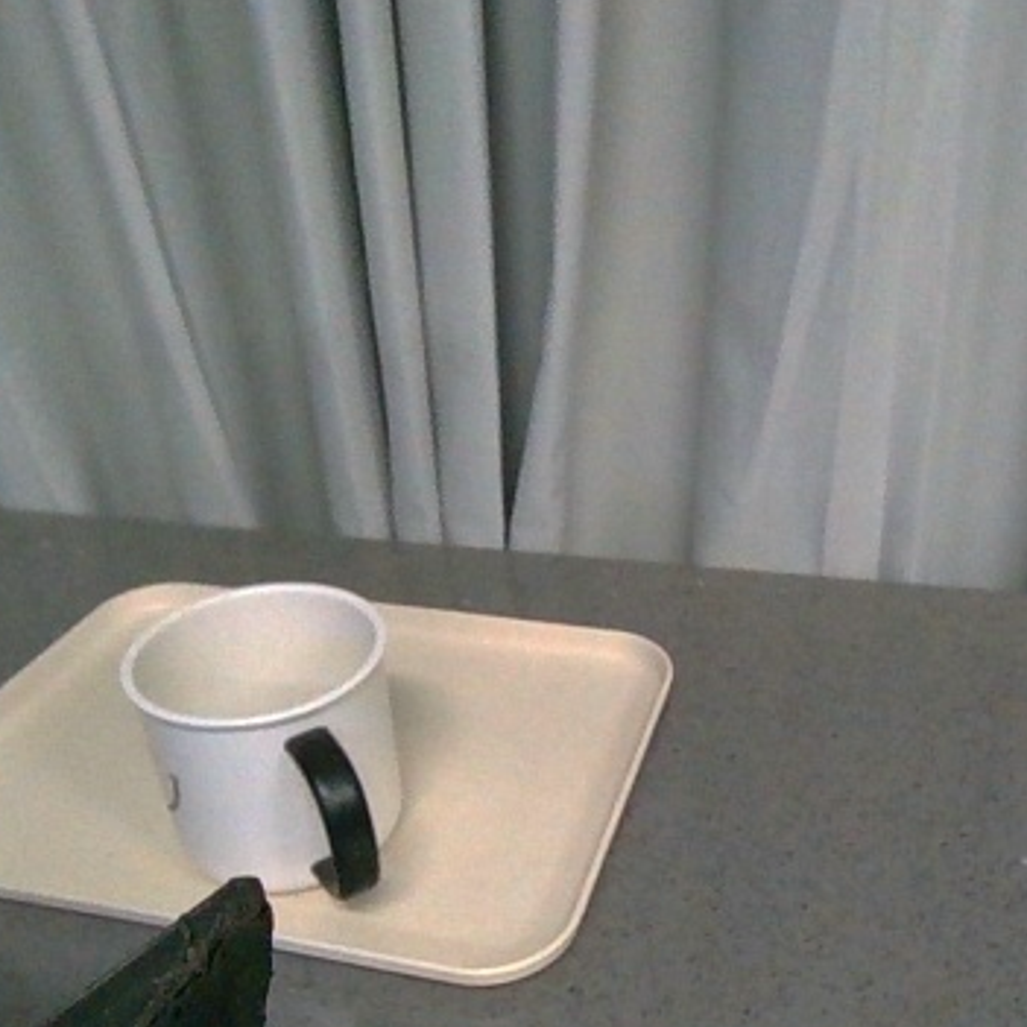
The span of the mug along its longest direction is 11.8 centimeters.
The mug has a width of 8.4 centimeters.
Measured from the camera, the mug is 45.9 centimeters away.
